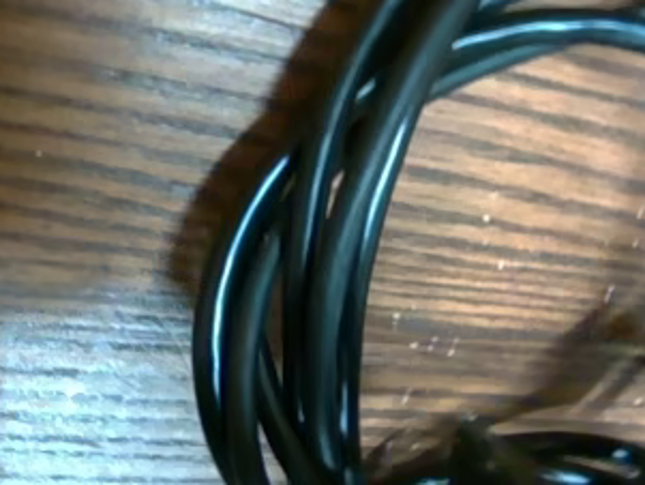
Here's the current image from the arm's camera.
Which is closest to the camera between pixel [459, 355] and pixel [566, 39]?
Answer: pixel [566, 39]
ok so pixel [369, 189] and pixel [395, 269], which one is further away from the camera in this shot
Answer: pixel [395, 269]
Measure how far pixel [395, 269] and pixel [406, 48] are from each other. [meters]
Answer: 0.039
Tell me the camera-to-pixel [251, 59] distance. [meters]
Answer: 0.093
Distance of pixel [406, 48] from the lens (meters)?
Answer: 0.087
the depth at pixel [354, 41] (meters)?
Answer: 0.089
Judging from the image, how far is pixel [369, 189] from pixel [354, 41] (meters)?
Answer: 0.019
